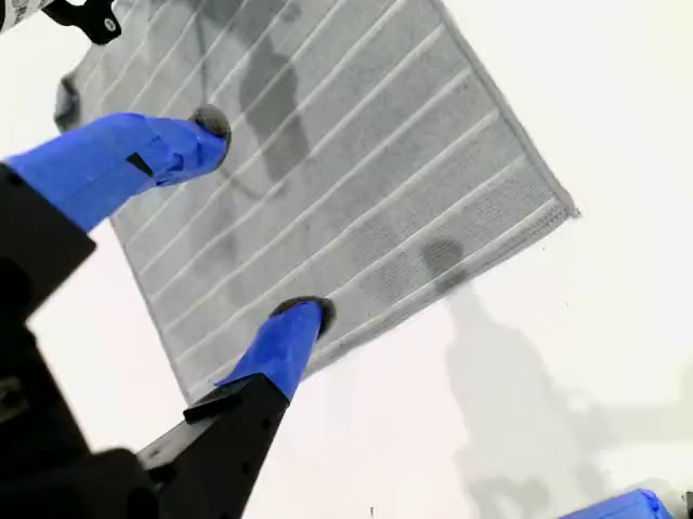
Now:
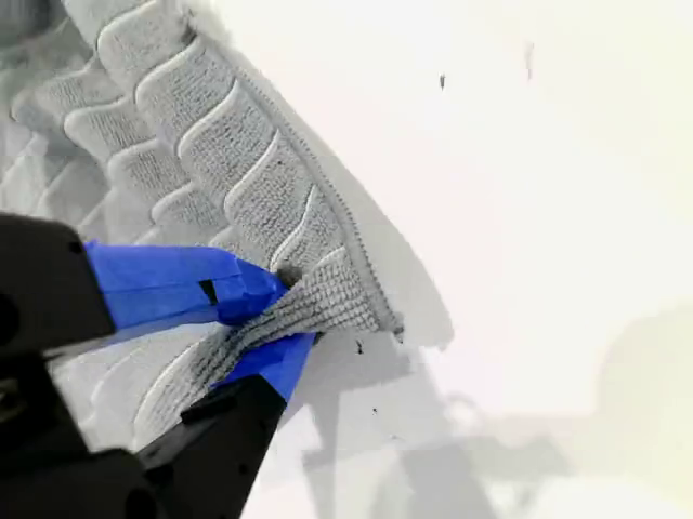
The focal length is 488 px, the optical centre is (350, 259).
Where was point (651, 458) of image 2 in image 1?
out of view
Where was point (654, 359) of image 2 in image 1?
out of view
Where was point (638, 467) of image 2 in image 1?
out of view
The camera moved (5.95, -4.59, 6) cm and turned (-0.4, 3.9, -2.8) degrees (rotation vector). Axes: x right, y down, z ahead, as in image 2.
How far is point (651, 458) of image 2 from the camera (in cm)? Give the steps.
Same point in image 1: out of view, so can't triangulate
Estimated depth ~ 12.8 cm
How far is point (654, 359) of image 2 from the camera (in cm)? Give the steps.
Same point in image 1: out of view, so can't triangulate
Estimated depth ~ 12.6 cm
